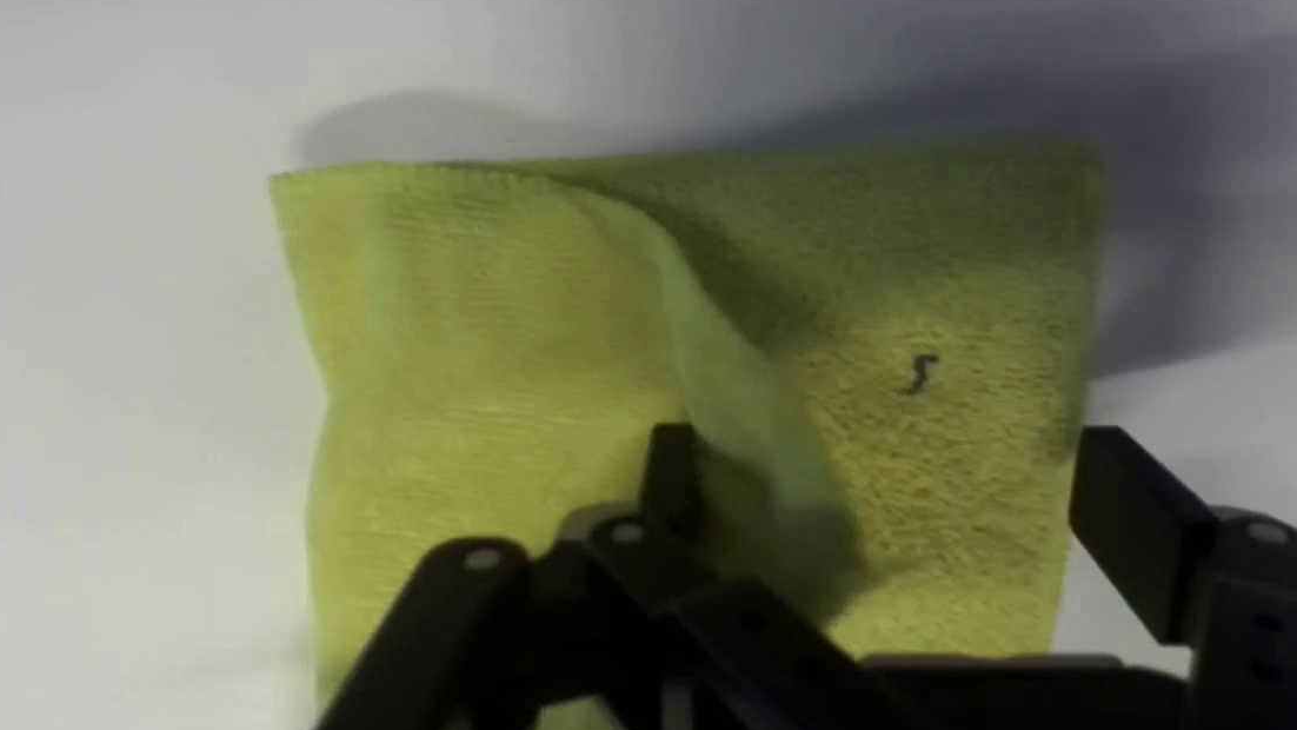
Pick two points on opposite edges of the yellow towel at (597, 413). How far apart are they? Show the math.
True size ≈ 15.1 cm
Edges: (324, 432), (1082, 382)
Size in the image = √((1082 - 324)² + (432 - 382)²) = 760 px
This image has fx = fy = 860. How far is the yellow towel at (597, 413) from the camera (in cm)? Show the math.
Distance from the camera = focal length · true size / size in the image = 860 · 15.1 / 760 = 17.1 cm
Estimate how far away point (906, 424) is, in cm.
16.9
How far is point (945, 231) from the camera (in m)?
0.161
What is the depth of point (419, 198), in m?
0.161
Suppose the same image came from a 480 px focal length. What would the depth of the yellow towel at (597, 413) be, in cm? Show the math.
Distance from the camera = focal length · true size / size in the image = 480 · 15.1 / 760 = 9.5 cm
